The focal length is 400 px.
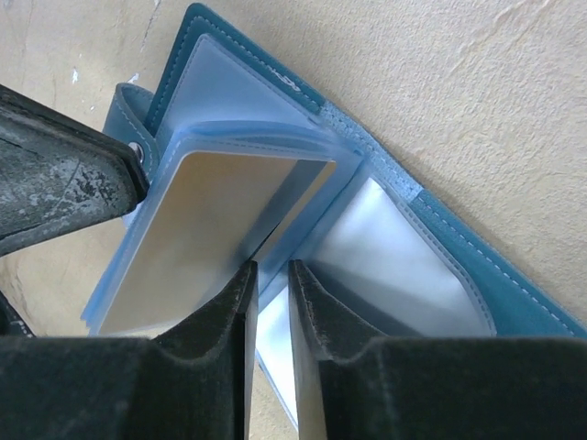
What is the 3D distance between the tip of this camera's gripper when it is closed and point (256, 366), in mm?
56

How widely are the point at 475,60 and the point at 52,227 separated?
113 millimetres

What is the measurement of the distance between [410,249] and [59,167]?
0.317 feet

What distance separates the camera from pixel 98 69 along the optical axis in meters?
0.203

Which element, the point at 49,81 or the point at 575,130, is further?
the point at 49,81

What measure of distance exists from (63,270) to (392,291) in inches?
9.36

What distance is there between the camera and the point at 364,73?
126 millimetres

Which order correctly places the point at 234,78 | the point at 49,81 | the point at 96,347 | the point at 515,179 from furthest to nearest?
the point at 49,81, the point at 234,78, the point at 515,179, the point at 96,347

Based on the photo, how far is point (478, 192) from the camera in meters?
0.115

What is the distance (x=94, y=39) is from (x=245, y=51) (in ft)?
0.386

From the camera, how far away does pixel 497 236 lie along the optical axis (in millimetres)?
114

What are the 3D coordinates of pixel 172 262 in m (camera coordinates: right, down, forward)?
(-0.036, 0.013, 0.116)

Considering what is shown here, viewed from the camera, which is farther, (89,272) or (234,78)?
(89,272)

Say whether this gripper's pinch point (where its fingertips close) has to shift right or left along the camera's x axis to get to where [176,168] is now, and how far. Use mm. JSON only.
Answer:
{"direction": "left", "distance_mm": 20}

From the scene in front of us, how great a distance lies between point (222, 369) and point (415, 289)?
75 mm

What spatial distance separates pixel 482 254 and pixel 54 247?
27.0cm

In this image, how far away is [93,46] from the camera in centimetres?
20.2

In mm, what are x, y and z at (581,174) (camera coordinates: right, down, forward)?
(71, -11, 101)

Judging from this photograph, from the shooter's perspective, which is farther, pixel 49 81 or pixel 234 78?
pixel 49 81

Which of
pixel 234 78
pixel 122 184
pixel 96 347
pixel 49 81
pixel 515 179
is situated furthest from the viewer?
pixel 49 81

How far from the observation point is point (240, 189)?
111 mm

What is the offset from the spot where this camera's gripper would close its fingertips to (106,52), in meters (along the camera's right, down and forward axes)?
(-0.087, -0.102, 0.048)

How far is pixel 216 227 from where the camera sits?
0.116 meters

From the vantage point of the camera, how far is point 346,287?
0.136 m

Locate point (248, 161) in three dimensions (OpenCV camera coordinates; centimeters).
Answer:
(-1.2, -1.5, 10.5)

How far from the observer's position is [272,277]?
0.150 meters

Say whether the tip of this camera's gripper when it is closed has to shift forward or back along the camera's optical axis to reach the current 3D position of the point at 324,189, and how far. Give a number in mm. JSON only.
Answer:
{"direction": "back", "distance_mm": 19}
